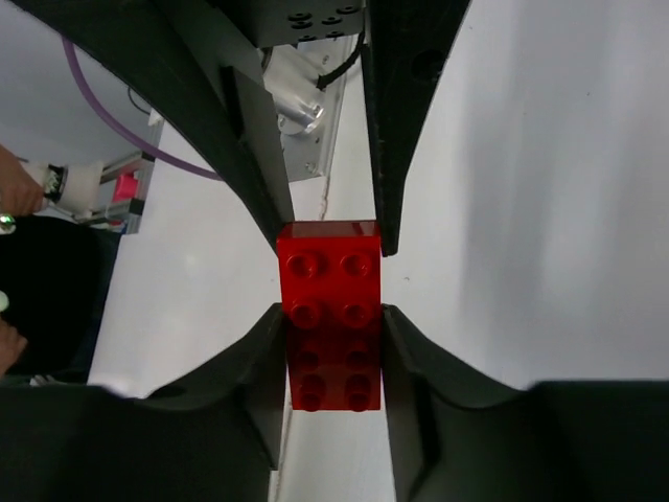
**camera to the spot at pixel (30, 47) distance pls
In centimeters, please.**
Approximately 109.0 cm

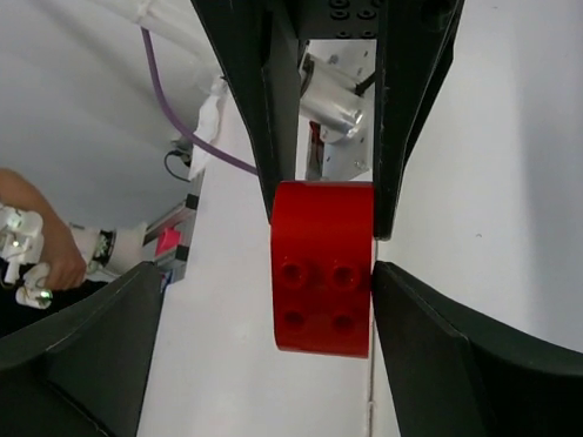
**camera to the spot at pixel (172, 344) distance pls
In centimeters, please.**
Approximately 82.7 cm

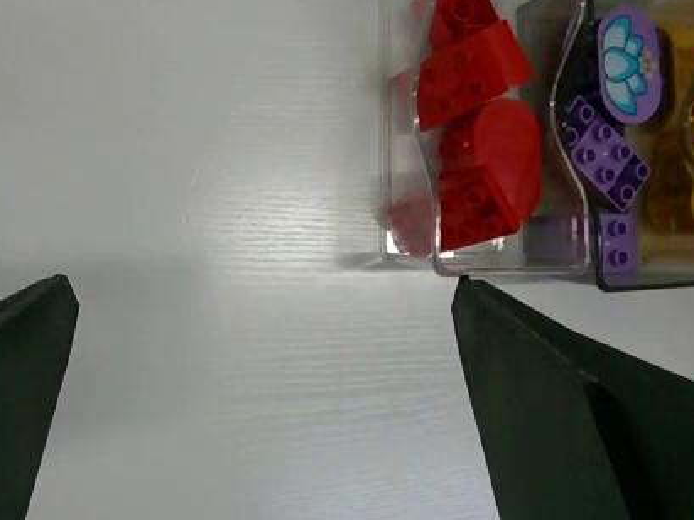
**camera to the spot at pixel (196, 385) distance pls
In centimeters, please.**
Approximately 32.1 cm

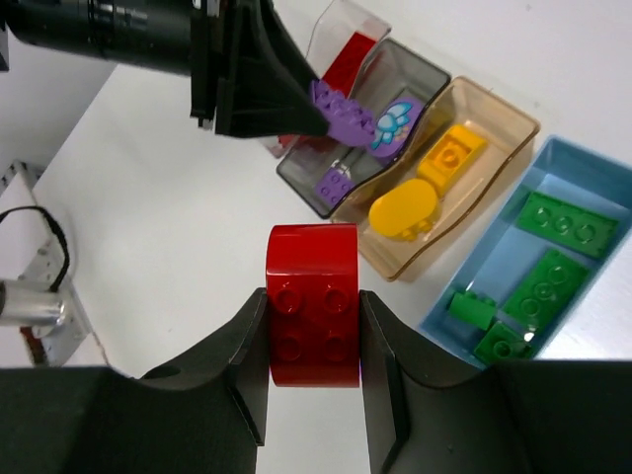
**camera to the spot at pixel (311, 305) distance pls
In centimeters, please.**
Approximately 13.0 cm

